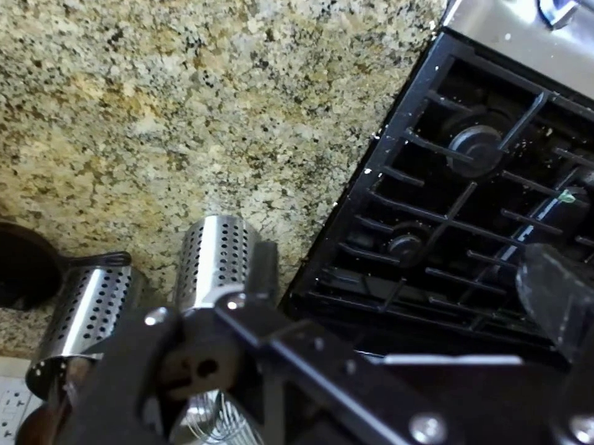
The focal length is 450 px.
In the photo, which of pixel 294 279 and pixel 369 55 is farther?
pixel 294 279

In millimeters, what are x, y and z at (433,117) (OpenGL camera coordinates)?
(181, 139, -595)

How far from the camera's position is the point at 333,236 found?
0.700 m

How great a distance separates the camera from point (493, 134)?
63.0 centimetres

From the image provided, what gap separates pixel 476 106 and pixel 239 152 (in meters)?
0.325

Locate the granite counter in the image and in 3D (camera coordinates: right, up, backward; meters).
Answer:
(165, 111), at (-0.164, 0.139, -0.576)

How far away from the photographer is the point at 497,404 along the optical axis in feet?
0.271

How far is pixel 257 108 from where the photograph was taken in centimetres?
58.3

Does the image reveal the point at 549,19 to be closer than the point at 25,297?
Yes

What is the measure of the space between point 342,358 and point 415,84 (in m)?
0.538

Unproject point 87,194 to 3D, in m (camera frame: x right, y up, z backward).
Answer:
(-0.287, 0.039, -0.639)

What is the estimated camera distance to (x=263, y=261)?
139 millimetres

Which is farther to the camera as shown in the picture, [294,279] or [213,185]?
[294,279]

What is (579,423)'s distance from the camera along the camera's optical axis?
67 millimetres

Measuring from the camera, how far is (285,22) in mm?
524

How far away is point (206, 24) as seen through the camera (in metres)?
0.518

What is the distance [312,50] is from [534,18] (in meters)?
0.268

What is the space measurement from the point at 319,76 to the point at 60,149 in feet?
1.123
